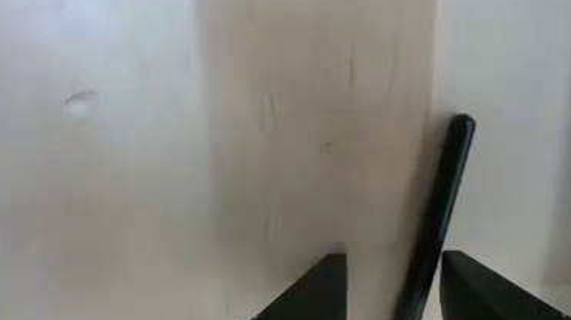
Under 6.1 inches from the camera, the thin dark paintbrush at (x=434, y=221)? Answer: yes
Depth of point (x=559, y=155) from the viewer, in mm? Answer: 97
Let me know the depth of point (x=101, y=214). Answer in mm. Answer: 100
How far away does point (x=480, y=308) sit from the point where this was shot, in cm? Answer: 7.7
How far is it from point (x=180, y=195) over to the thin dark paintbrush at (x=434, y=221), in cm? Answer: 5.0
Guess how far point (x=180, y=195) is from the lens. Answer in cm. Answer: 9.8
